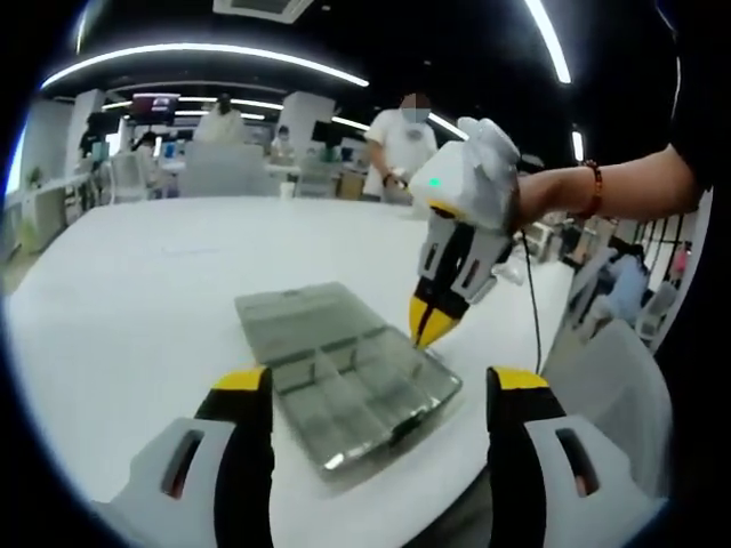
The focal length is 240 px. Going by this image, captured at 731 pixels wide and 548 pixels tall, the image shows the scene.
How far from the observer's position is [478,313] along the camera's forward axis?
46.2 cm

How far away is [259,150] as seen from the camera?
1069 mm

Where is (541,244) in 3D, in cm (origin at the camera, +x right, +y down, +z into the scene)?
(84.3, -11.0, 102.5)

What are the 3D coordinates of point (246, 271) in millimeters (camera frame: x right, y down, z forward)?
(-243, 8, 411)

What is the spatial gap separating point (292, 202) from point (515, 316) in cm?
95.9

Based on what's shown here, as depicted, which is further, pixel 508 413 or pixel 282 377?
pixel 282 377

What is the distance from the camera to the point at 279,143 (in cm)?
330.9

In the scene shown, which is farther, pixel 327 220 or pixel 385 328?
pixel 327 220

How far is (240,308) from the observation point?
0.26 metres

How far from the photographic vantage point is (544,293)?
0.67 m

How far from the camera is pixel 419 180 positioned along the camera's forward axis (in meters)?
0.17

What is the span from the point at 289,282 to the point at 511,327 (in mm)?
441

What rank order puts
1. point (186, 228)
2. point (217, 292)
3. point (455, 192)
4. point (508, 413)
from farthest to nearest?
point (186, 228)
point (217, 292)
point (455, 192)
point (508, 413)

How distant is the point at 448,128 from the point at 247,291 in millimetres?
5071

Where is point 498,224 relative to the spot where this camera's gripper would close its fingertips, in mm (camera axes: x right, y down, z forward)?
(93, -82, 37)

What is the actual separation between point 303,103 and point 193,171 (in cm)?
434.8

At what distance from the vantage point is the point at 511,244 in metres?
0.19

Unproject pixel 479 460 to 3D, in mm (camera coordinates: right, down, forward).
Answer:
(105, 198, 172)

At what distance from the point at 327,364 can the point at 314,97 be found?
5.38 metres

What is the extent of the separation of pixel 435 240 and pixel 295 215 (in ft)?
2.37

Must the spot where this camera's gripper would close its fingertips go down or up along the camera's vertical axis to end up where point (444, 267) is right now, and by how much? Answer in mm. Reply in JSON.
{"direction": "up", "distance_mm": 49}

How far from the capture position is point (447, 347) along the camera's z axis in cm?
34.5

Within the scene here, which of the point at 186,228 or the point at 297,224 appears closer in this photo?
the point at 186,228

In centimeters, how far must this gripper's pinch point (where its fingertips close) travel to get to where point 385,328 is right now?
16.8

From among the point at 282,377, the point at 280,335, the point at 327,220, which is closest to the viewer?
the point at 282,377

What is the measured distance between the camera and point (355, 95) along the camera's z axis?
4.20 meters

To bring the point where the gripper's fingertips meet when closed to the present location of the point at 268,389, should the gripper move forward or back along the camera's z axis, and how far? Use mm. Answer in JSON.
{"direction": "back", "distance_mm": 32}
